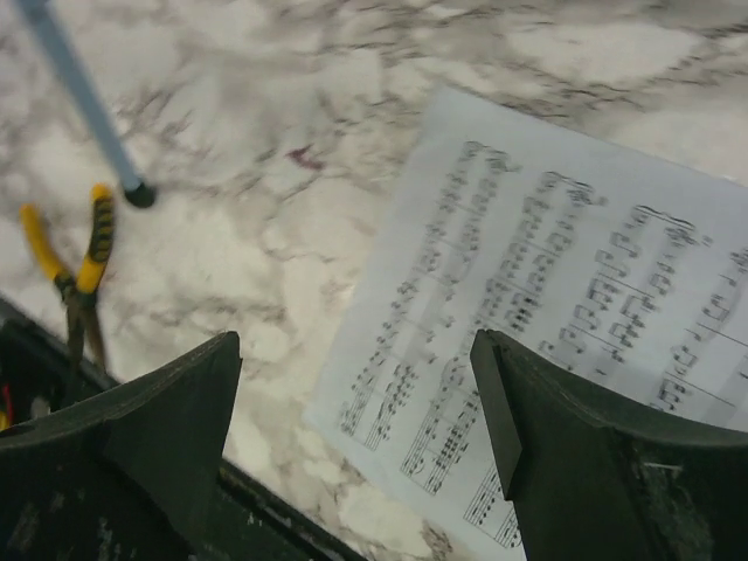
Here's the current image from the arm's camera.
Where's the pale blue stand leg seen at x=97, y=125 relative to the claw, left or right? Left
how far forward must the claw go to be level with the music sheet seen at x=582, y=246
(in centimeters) 6.4 cm
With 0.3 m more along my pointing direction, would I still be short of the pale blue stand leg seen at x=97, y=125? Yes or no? No
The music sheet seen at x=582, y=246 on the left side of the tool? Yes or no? No
